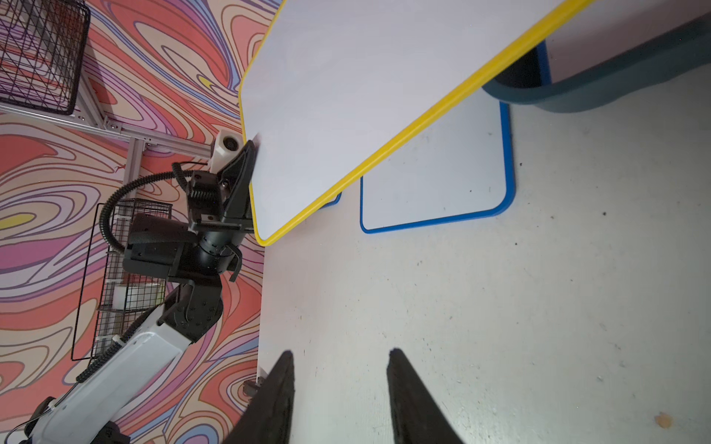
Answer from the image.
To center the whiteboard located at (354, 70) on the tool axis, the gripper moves 5 millimetres to the right and 98 millimetres up.
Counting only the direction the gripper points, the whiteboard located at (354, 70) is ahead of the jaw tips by 128 millimetres.
